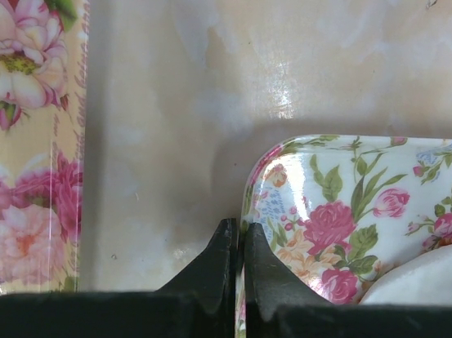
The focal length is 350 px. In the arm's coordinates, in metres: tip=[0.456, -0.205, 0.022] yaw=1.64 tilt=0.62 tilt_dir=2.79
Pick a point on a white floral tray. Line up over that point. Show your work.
White floral tray: pixel (357, 200)
Going straight down, the gripper lands at: (239, 231)
Error right in the image ≈ 0.057 m
Error up in the image ≈ 0.009 m
Image right, in the arm's axes = (cos(yaw), sin(yaw)) = (cos(1.64), sin(1.64)) = (-0.069, 0.998)
Image up, in the arm's axes = (-sin(yaw), cos(yaw)) = (-0.998, -0.069)
Move = error right × image right + error up × image up = 0.057 × (-0.069, 0.998) + 0.009 × (-0.998, -0.069) = (-0.013, 0.056) m
Goal = tip + move = (0.456, -0.205) + (-0.013, 0.056) = (0.443, -0.149) m
Distance to move = √((-0.013)² + 0.056²) = 0.057 m
Lined up before moving (within 0.02 m)? 0.057 ≥ 0.02, so no
